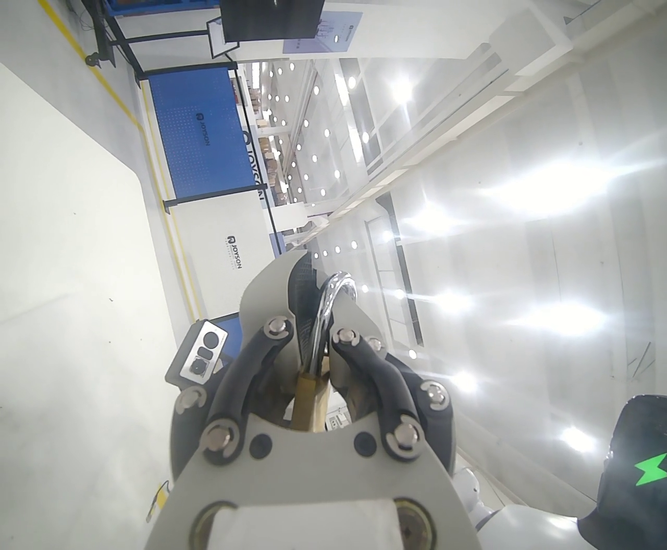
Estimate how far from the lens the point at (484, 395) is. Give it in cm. 641.5 centimeters
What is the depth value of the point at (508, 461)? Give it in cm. 628.1 centimeters
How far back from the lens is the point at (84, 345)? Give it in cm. 29.8 centimeters
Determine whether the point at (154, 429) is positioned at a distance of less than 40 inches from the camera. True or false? true
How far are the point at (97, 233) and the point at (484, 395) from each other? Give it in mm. 8277 millimeters
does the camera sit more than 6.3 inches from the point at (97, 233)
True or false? true
